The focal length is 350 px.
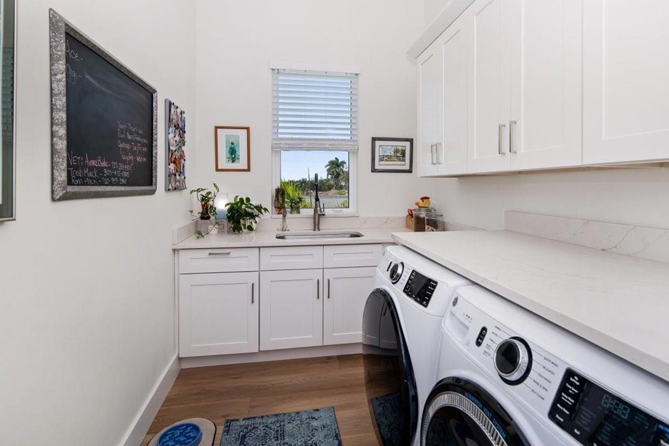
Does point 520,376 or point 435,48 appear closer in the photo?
point 520,376

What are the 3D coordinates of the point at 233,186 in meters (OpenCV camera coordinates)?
(-0.83, -0.33, 2.97)

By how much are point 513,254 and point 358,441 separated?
124cm

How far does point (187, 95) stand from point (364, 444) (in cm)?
250

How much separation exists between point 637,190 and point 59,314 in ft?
6.56

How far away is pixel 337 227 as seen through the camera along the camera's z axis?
3080mm

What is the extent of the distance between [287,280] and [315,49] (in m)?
1.95

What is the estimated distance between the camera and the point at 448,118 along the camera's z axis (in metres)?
1.91

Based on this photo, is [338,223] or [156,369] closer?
[156,369]

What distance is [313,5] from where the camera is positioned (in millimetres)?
2839

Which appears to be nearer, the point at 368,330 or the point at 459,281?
the point at 459,281

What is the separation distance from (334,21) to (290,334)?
257cm

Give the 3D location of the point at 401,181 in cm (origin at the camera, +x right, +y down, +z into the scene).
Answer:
(64, -40, 316)

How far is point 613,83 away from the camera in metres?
0.92

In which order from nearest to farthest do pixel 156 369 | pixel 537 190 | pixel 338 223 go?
pixel 537 190 < pixel 156 369 < pixel 338 223

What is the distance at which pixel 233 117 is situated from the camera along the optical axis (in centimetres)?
290

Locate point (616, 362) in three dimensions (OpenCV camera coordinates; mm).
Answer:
(472, 228, 583)

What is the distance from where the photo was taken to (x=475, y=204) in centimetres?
232

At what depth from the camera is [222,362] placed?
266 cm

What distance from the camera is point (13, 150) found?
36.9 inches

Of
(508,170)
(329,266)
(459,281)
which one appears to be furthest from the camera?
(329,266)

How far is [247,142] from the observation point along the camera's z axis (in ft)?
9.63

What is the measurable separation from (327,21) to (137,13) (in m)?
1.67
